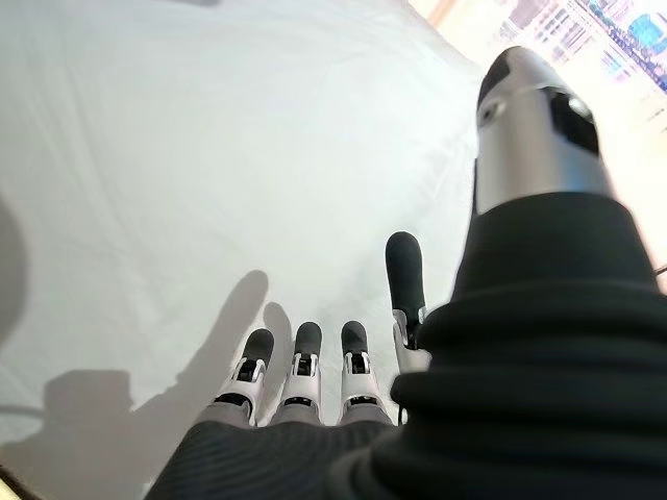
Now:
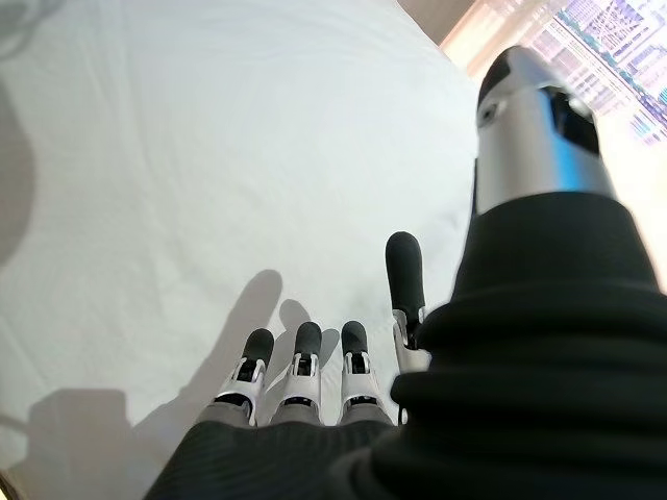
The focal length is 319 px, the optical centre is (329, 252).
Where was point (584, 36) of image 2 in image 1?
out of view
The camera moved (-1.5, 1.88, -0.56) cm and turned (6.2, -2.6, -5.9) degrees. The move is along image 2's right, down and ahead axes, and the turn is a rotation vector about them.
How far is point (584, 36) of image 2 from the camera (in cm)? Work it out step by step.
Same point in image 1: out of view, so can't triangulate
Depth: about 172.7 cm
